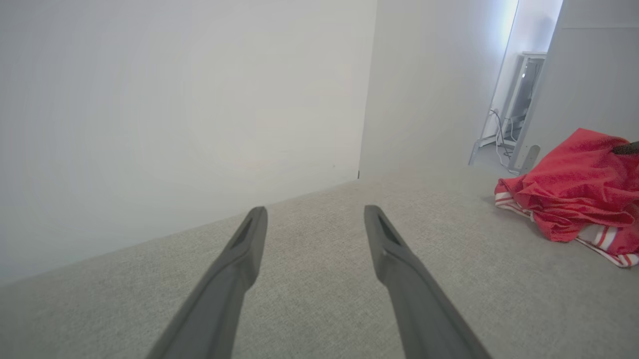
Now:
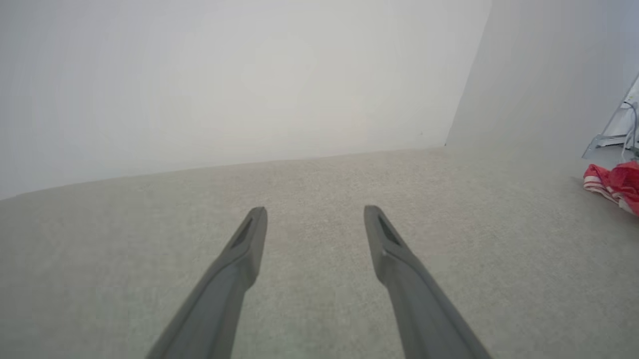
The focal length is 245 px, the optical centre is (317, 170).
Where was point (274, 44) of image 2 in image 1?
[146, 83]
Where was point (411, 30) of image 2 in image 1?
[311, 60]
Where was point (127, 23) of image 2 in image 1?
out of view
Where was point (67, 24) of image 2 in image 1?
out of view
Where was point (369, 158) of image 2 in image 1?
[284, 211]
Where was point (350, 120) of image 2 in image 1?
[262, 160]
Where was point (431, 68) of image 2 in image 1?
[338, 96]
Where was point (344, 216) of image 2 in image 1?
[250, 323]
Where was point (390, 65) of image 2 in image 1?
[296, 96]
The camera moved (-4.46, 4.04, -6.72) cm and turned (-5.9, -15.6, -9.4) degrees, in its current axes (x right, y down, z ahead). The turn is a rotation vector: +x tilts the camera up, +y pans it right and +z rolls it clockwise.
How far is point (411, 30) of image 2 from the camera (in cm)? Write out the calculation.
Same point in image 1: (311, 60)
Lens distortion: small
Without the rotation = (311, 60) rotated by (5.9, 15.6, 9.4) degrees = (403, 29)
Shift in x = 403 - 411 = -8 px, too small to triangulate
Depth by eye ≈ 54.6 cm
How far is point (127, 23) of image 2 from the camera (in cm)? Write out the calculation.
Same point in image 1: out of view, so can't triangulate
Depth by eye ≈ 37.5 cm
